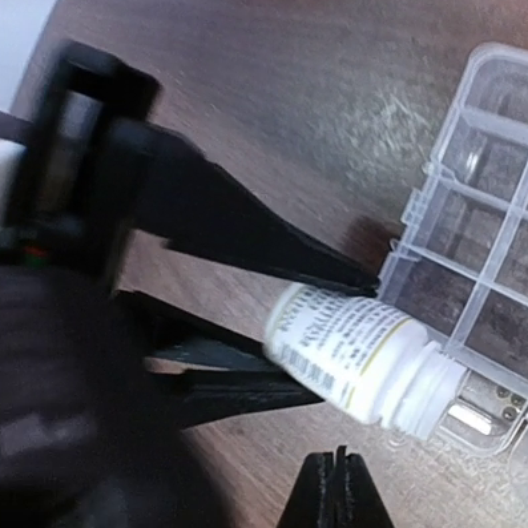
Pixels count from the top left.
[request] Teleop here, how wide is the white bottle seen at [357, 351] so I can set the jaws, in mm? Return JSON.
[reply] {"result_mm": 32}
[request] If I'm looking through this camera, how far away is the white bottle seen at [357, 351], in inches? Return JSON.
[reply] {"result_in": 4.5}
